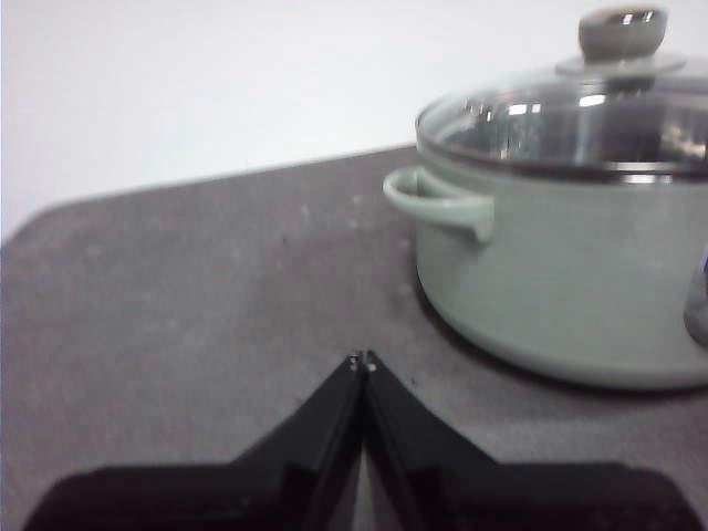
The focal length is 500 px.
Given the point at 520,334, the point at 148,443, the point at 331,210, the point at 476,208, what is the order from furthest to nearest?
the point at 331,210
the point at 148,443
the point at 520,334
the point at 476,208

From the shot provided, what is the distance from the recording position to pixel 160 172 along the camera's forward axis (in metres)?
0.766

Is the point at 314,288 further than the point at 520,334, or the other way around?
the point at 314,288

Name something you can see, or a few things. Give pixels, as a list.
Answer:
- glass dome [554,122]

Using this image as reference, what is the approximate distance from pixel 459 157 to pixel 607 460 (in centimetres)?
17.2

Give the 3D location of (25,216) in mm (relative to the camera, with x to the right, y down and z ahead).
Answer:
(-505, -75, 758)

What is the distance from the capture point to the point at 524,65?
30.92 inches

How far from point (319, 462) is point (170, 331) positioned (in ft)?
1.169

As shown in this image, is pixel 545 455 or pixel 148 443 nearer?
pixel 545 455

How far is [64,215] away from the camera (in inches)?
27.75

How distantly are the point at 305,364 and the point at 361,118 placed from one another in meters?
0.529

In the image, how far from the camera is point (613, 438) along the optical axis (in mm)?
263

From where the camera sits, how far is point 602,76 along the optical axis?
0.284m

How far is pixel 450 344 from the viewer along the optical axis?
0.346 m

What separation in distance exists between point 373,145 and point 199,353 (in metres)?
0.524

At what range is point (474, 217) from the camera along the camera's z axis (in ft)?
0.839

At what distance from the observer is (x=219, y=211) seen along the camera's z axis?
2.078 feet

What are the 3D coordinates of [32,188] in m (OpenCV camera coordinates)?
(-0.487, -0.115, 0.745)
